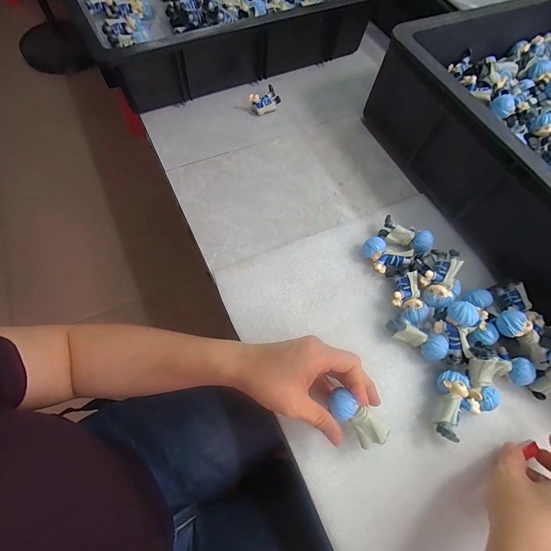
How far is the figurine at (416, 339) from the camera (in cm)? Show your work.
Endpoints: (386, 326), (448, 351)
Real size: about 7.1 cm
Size in the image = sqrt((448 - 386)^2 + (351 - 326)^2) = 67 px
Focal length: about 300 px
Depth = focal length * real size / size in the image = 300 * 7.1 / 67 = 31.8 cm
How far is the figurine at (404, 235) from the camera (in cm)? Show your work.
Endpoints: (381, 228), (431, 248)
Real size: about 6.6 cm
Size in the image = sqrt((431 - 381)^2 + (248 - 228)^2) = 54 px
Depth = focal length * real size / size in the image = 300 * 6.6 / 54 = 36.7 cm
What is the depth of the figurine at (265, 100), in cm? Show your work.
Endpoints: (253, 109), (278, 95)
Real size: about 4.5 cm
Size in the image = sqrt((278 - 253)^2 + (109 - 95)^2) = 29 px
Depth = focal length * real size / size in the image = 300 * 4.5 / 29 = 46.6 cm
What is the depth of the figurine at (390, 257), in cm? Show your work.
Endpoints: (362, 245), (409, 264)
Real size: about 6.0 cm
Size in the image = sqrt((409 - 362)^2 + (264 - 245)^2) = 51 px
Depth = focal length * real size / size in the image = 300 * 6.0 / 51 = 35.3 cm
